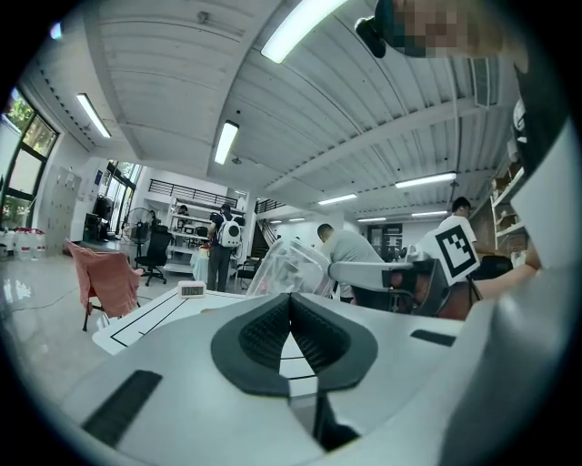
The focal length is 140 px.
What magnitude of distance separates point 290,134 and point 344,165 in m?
1.340

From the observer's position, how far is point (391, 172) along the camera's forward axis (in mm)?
2516

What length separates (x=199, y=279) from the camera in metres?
2.107

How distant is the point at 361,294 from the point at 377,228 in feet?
18.409

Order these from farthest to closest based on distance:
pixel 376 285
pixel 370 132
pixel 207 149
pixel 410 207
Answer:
pixel 410 207, pixel 207 149, pixel 370 132, pixel 376 285

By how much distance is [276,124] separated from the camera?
71.98 inches

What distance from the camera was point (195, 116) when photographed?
152.4cm

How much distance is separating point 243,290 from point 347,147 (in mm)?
3293

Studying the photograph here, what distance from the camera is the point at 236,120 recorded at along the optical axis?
68.43 inches

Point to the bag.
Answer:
[289, 265]

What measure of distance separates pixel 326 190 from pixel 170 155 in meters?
4.393

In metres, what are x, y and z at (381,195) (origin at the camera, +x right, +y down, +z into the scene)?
(2.779, -1.078, 3.677)

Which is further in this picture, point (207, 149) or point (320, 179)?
point (320, 179)

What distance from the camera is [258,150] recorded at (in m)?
2.522

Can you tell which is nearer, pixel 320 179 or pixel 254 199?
pixel 320 179

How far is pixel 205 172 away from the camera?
3.136m

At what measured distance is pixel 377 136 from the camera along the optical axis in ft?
5.267

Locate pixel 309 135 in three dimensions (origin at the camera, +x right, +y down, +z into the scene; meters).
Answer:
(0.319, -1.585, 2.000)
